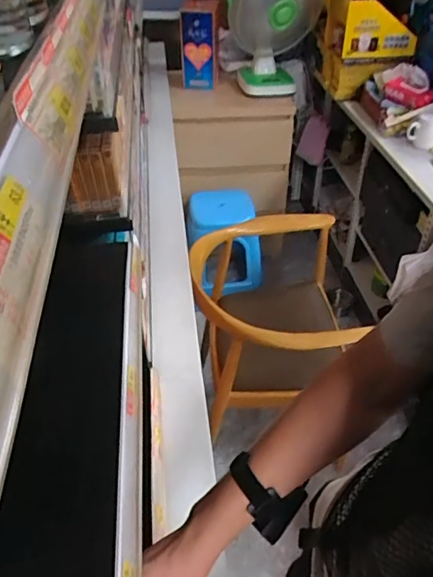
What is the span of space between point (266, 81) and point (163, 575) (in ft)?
5.487

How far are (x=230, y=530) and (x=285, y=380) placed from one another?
82.2 centimetres

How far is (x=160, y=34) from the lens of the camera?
2.042 meters

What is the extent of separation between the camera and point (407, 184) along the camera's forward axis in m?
1.520

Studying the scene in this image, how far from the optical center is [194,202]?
1.955 m

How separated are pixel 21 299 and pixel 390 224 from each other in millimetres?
1580

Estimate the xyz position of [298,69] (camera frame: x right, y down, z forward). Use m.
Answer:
(0.325, -0.859, 1.927)

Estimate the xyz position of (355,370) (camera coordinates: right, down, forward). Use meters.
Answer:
(0.137, 0.081, 0.468)

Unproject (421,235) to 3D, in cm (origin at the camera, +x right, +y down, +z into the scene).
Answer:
(62.4, -16.1, 144.3)

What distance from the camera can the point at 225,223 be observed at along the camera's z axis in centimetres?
196.9

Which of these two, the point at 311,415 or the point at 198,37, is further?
the point at 198,37

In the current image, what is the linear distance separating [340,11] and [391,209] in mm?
643

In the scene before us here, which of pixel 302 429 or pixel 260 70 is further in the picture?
pixel 260 70

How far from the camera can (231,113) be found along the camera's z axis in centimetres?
179.5

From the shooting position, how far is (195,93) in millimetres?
1808

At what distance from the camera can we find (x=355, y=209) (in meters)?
1.857

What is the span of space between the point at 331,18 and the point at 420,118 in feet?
1.495

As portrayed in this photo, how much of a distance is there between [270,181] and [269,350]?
1014 millimetres

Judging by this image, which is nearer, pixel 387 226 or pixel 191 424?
pixel 191 424

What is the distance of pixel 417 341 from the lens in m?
0.402

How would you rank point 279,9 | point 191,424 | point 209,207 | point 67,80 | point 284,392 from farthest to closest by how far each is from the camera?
point 209,207
point 279,9
point 284,392
point 191,424
point 67,80

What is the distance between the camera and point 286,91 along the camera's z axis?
5.961ft

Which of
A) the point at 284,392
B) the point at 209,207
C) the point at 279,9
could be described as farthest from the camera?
the point at 209,207
